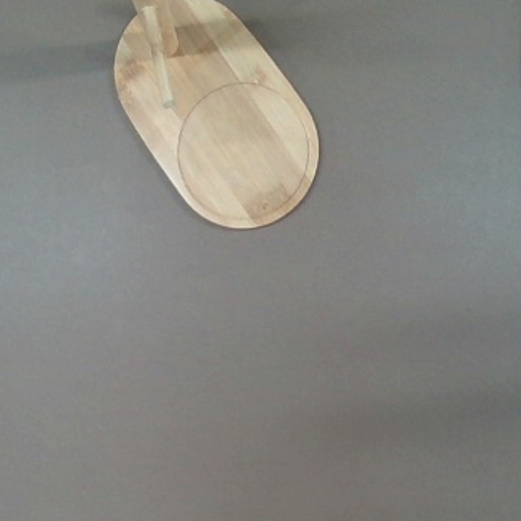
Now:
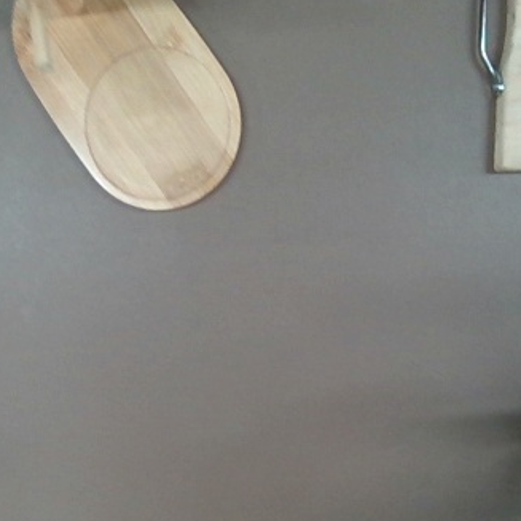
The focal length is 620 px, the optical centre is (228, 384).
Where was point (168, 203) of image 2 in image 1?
[251, 222]
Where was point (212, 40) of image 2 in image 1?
[292, 77]
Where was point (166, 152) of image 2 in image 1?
[250, 176]
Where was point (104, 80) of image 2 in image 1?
[195, 113]
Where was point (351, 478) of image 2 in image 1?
[417, 474]
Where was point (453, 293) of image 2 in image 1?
[510, 301]
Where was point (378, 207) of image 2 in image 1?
[441, 224]
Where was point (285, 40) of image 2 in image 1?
[358, 76]
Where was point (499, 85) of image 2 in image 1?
out of view
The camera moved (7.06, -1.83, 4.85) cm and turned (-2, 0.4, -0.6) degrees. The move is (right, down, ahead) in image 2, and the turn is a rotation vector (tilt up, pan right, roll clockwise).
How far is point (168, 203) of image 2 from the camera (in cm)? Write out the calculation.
In image 1: (251, 222)
Lens distortion: small
With the camera's turn undone = (251, 222) rotated by (2, -0.4, 0.6) degrees = (249, 199)
Disparity in x = 249 - 168 = 81 px
Pixels from centre = 249 - 228 = 21 px
Depth = (focal length * move right - pixels from centre * move ahead) / disparity = (620 * 7.06 - 21 * 4.85) / 81 = (4377.2 - 101.85) / 81 = 4275.35 / 81 = 52.8 cm
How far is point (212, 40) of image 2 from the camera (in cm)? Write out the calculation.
In image 1: (292, 77)
Lens distortion: small
With the camera's turn undone = (292, 77) rotated by (2, -0.4, 0.6) degrees = (292, 50)
Disparity in x = 292 - 212 = 80 px
Pixels from centre = 292 - 228 = 64 px
Depth = (focal length * move right - pixels from centre * move ahead) / disparity = (620 * 7.06 - 64 * 4.85) / 80 = (4377.2 - 310.4) / 80 = 4066.8 / 80 = 50.8 cm
